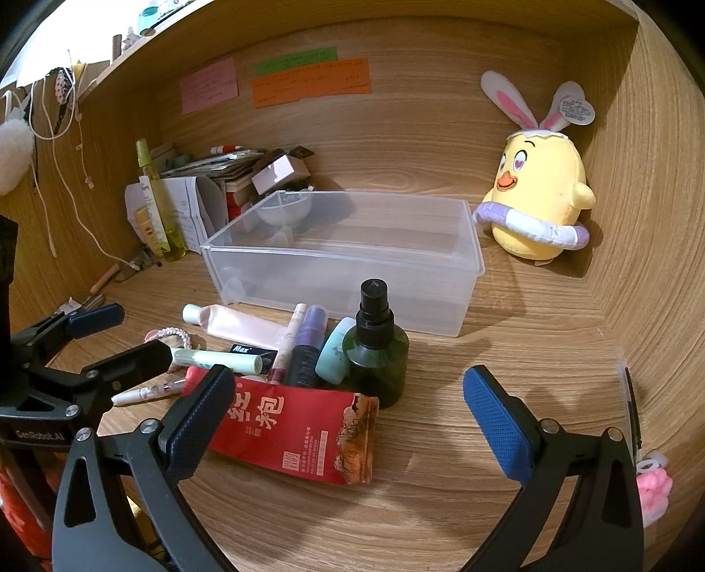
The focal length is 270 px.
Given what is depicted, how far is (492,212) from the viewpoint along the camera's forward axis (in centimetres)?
27.5

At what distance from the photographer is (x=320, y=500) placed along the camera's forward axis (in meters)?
0.129

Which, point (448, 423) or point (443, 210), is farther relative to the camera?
point (443, 210)

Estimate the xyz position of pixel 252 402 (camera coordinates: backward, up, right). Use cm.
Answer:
(-15.6, -7.0, -6.0)

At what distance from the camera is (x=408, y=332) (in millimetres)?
239

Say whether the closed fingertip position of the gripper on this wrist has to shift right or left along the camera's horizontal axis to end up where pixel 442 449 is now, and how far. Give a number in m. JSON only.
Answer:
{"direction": "right", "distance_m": 0.061}

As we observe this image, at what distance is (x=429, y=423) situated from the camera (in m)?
0.166

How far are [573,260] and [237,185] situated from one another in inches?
20.96

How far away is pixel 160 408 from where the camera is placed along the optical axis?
0.594 ft

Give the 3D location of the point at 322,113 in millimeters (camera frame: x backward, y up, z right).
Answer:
(-375, 293, -41)

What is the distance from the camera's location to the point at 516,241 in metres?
0.277

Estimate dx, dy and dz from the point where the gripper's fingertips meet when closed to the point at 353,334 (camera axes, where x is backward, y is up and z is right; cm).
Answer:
(-3.8, 1.1, 0.3)

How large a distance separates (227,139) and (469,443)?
579mm

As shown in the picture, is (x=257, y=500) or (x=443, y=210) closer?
(x=257, y=500)

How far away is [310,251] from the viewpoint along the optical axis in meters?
0.216

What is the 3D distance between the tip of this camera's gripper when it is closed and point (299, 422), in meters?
0.049

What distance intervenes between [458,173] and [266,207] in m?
0.299

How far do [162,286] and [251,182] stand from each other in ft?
0.724

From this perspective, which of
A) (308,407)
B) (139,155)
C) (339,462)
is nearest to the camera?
(339,462)

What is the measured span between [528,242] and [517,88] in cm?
25.0

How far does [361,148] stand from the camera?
0.399 m

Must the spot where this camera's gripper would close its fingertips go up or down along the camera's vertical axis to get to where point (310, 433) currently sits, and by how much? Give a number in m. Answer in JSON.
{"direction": "down", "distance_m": 0.042}

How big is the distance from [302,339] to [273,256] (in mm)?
76

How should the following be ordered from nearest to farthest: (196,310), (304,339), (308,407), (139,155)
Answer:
(308,407) → (304,339) → (196,310) → (139,155)

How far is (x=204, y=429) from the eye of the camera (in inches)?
2.97

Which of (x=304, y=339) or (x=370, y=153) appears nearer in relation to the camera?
(x=304, y=339)

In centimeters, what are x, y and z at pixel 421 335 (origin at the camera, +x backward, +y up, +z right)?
(-23.4, -3.9, 6.6)
